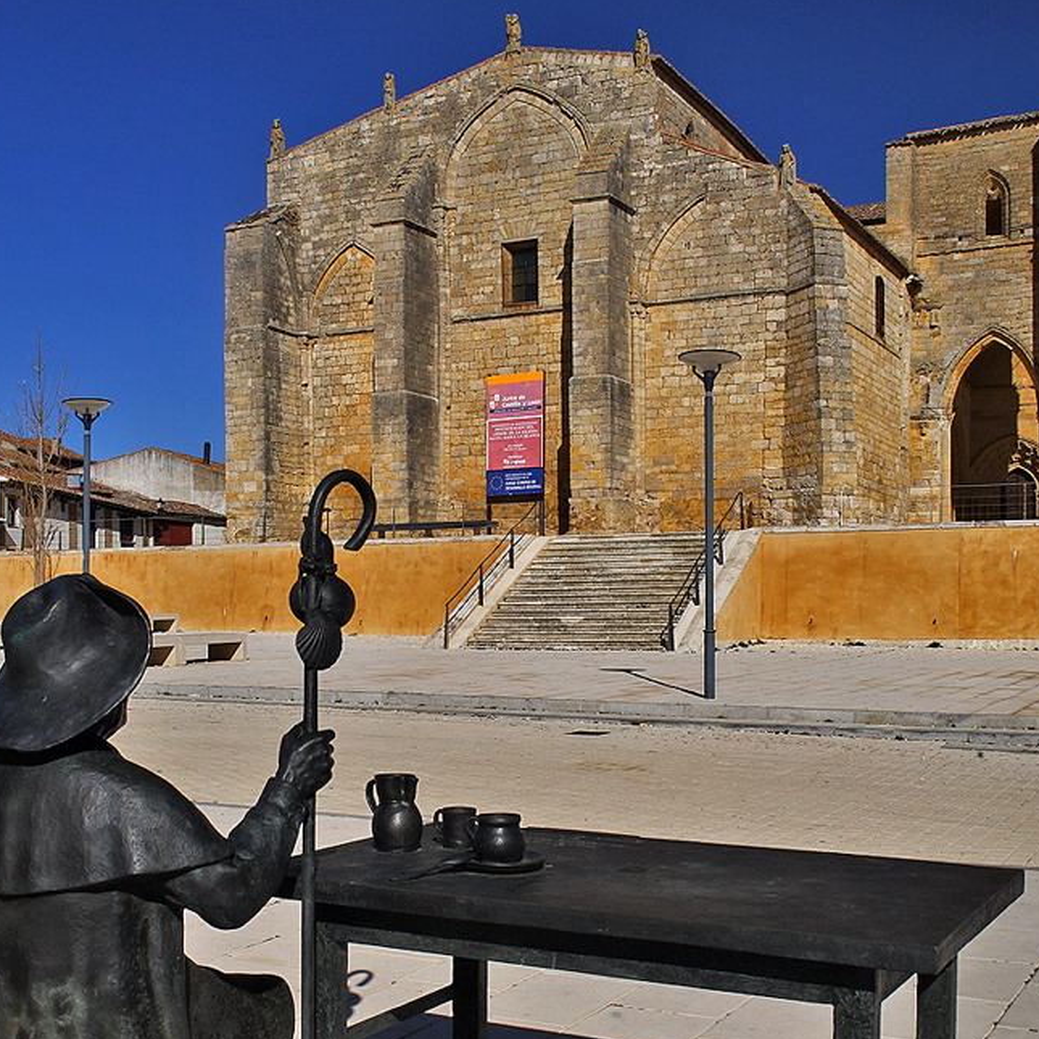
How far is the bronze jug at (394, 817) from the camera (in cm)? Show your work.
Endpoints: (389, 772), (399, 852)
True span ≈ 20.6 cm
Span in pixels = √((399 − 389)² + (852 − 772)²) = 81 px
Focal length ≈ 1320 px
Depth = focal length × true span ÷ span in pixels = 1320 × 20.6 ÷ 81 = 335.7 cm
